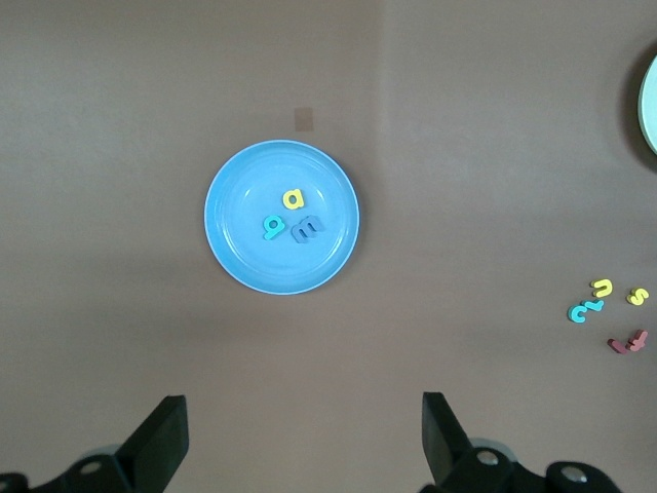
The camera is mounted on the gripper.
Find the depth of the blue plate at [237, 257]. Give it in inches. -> Around 20.9 in
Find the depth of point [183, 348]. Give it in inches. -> Around 21.9 in
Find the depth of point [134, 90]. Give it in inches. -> Around 19.9 in
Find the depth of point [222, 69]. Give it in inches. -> Around 19.9 in
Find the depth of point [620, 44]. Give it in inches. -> Around 20.2 in
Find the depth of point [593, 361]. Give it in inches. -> Around 22.5 in
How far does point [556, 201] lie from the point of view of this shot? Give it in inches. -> Around 21.2 in
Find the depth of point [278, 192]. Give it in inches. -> Around 20.6 in
